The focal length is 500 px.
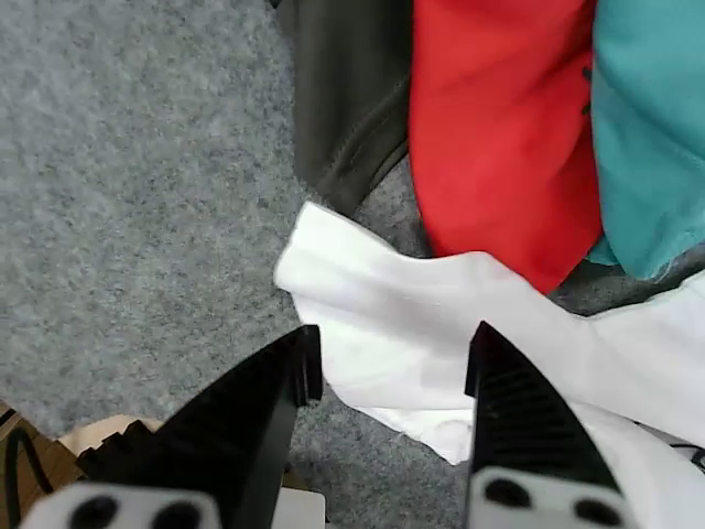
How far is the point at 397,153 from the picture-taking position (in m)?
0.188

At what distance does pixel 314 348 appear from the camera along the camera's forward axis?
0.127 m

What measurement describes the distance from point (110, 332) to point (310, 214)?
0.103 metres

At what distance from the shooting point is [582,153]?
0.567ft

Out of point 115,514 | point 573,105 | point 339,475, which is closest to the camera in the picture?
point 115,514

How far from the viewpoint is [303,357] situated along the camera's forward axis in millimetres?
122

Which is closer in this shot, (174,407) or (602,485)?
(602,485)

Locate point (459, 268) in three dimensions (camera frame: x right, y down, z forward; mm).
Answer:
(46, 4, 189)

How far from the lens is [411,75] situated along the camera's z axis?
171 millimetres

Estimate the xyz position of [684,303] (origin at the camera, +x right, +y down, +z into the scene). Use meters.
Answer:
(0.135, 0.018, 0.196)

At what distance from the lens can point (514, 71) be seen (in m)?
0.157

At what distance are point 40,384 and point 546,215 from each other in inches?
8.90

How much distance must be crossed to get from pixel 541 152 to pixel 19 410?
249 mm

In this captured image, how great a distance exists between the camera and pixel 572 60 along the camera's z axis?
161 mm

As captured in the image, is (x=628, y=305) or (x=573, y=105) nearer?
(x=573, y=105)

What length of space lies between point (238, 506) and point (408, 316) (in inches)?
5.27

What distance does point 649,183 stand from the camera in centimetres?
15.3

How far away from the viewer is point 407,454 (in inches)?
9.59

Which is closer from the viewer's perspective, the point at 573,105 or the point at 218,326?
the point at 573,105

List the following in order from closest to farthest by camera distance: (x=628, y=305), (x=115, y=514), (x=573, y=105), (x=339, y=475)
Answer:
1. (x=115, y=514)
2. (x=573, y=105)
3. (x=628, y=305)
4. (x=339, y=475)

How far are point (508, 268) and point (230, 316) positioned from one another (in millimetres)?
115

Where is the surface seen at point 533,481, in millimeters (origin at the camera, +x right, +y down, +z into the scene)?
(30, 34, 77)

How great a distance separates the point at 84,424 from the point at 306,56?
0.193m
